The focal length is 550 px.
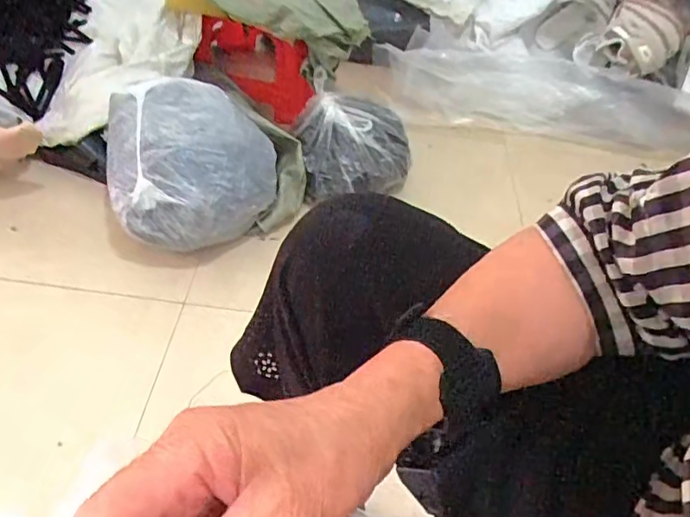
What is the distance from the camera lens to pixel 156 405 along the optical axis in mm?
782

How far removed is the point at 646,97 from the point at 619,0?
30.3 cm

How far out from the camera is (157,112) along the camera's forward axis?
0.945 m

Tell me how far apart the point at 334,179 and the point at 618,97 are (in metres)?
0.643

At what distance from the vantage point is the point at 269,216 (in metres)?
1.023

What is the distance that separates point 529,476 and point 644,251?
0.177 meters

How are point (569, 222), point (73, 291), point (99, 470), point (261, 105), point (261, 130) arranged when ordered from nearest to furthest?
point (569, 222), point (99, 470), point (73, 291), point (261, 130), point (261, 105)

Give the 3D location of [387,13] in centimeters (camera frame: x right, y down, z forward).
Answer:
(10.0, -57.5, 129.3)

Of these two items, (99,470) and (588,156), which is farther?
(588,156)

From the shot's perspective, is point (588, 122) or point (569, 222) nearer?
point (569, 222)

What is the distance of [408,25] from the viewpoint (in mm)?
1295

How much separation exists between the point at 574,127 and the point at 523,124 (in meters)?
0.107

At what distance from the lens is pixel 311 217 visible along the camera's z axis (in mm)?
422

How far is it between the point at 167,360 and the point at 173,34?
2.547ft

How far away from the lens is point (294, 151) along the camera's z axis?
107.2 centimetres

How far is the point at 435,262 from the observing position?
1.362ft

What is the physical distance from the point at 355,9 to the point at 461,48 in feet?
0.828

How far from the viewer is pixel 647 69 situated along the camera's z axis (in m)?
1.200

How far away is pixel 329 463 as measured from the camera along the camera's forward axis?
0.200 meters

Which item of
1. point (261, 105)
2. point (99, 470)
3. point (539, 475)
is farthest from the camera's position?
point (261, 105)

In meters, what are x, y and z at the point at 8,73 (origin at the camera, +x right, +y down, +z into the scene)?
(-0.720, -0.395, 1.177)

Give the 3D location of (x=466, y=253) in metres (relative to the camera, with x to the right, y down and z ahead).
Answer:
(0.089, -0.003, 0.402)

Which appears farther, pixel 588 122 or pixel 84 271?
pixel 588 122
